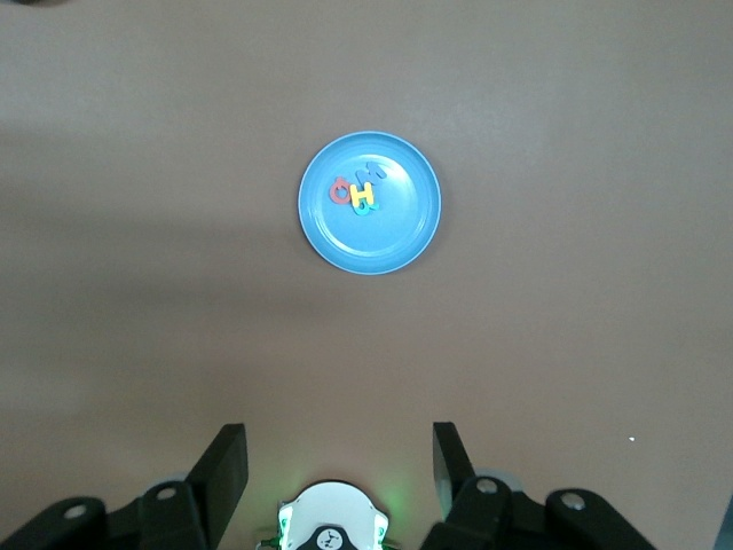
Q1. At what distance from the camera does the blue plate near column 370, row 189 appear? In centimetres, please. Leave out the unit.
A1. 62.4

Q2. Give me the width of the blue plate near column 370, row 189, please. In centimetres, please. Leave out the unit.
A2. 19.5

